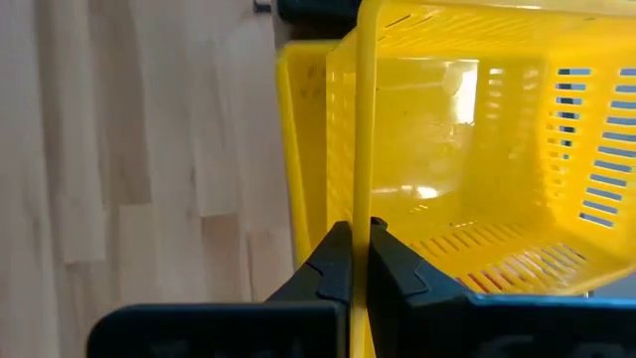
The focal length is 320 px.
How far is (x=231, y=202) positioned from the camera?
33.8cm

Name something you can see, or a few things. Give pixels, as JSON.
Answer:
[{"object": "yellow basket", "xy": [297, 149]}]

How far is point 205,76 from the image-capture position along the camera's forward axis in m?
0.335

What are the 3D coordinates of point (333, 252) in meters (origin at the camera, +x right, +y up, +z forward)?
(0.003, -0.018, 0.080)

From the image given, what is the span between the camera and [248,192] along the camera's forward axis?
1.125ft

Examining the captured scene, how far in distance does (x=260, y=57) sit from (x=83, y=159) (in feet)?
0.664

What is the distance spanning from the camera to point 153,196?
1.044 feet

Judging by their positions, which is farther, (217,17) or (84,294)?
(217,17)

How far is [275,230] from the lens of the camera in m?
0.349

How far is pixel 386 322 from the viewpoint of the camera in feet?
0.236

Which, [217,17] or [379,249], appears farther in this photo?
[217,17]

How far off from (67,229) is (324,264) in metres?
0.331

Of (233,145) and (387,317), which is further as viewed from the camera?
(233,145)

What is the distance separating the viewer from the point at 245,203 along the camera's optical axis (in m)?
0.342

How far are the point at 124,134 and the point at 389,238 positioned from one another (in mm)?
315

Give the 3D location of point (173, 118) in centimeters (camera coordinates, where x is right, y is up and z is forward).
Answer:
(-15.2, 6.2, 32.5)

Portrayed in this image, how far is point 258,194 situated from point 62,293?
202 millimetres

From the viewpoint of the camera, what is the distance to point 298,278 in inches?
2.62
